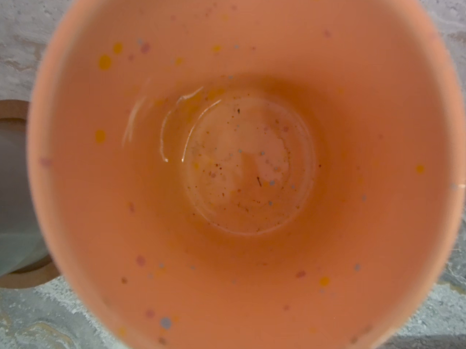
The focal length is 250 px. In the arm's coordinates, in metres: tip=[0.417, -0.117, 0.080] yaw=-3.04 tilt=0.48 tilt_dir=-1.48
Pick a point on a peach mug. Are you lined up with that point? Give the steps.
Peach mug: at (243, 157)
Going straight down, the gripper lands at: (248, 264)
Gap right in the picture ≈ -0.003 m
Gap up in the picture ≈ 0.064 m
Picture right, in the arm's axes = (cos(yaw), sin(yaw)) = (cos(-3.04), sin(-3.04)) = (-0.995, -0.101)
Picture up, in the arm's axes = (-sin(yaw), cos(yaw)) = (0.101, -0.995)
Move = gap right × picture right + gap up × picture up = -0.003 × (-0.995, -0.101) + 0.064 × (0.101, -0.995) = (0.009, -0.063) m
New position = tip + move = (0.417, -0.117) + (0.009, -0.063) = (0.426, -0.180) m
Length of the move = √(0.009² + (-0.063)²) = 0.064 m
Lined up (within 0.02 m)? 0.064 ≥ 0.02, so no
